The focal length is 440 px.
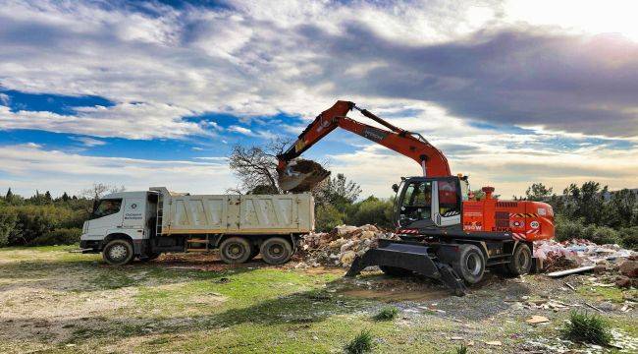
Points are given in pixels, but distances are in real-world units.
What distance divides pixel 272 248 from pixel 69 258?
9033 mm

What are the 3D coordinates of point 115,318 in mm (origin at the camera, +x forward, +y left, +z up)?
(8492, 3958, -2737)

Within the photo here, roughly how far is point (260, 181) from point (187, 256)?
24.0 feet

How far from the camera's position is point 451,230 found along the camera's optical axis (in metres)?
11.6

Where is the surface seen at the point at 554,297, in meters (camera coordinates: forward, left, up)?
(9.88, -5.32, -2.72)

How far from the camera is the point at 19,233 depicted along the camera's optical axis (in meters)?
24.4

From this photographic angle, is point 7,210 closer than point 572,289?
No

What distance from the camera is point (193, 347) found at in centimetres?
659

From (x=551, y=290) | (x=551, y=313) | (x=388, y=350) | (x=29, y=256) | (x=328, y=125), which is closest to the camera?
(x=388, y=350)

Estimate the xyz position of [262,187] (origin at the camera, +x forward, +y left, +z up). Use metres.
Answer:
(22.06, 2.85, -0.52)

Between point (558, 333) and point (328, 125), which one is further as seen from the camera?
point (328, 125)

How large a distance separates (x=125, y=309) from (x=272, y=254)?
6704 mm

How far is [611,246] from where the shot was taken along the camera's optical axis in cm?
1666

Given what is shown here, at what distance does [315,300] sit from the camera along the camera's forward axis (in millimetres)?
9648

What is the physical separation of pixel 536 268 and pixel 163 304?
10.3m

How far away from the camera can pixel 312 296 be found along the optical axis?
10.0m

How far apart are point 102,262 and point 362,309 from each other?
456 inches

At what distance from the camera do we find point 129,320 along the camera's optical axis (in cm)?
833

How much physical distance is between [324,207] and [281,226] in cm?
1215

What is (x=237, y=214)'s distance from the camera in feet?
50.3

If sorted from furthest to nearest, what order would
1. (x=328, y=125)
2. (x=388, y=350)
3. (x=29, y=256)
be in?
(x=29, y=256)
(x=328, y=125)
(x=388, y=350)

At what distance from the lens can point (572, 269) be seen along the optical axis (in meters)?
12.4

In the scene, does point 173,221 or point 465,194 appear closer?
point 465,194
